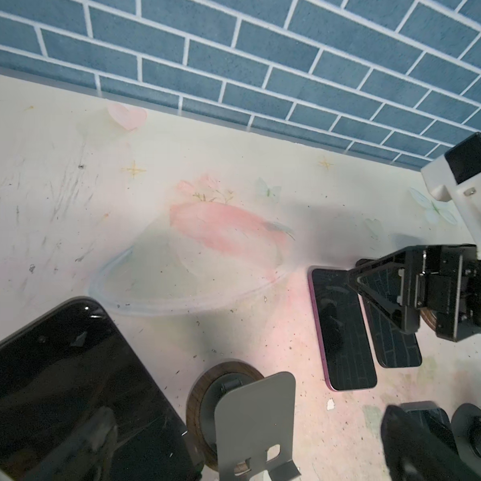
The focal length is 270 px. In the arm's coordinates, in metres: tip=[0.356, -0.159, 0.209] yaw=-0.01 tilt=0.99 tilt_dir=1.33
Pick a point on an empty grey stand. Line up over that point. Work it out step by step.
Empty grey stand: pixel (255, 420)
Spot straight below the gripper: (175, 419)
Error right in the picture ≈ 0.051 m
Error up in the picture ≈ -0.001 m
Picture right, in the arm's axes = (cos(yaw), sin(yaw)) = (cos(-0.01), sin(-0.01)) = (1.000, -0.010)
Picture up, in the arm's axes = (-sin(yaw), cos(yaw)) = (0.010, 1.000)
Move = error right × picture right + error up × picture up = 0.051 × (1.000, -0.010) + (-0.001) × (0.010, 1.000) = (0.051, -0.002) m
New position = tip + move = (0.356, -0.159) + (0.051, -0.002) = (0.407, -0.161) m
Length of the move = √(0.051² + (-0.002)²) = 0.051 m
Lined up before the move (within 0.02 m)? 0.051 ≥ 0.02, so no
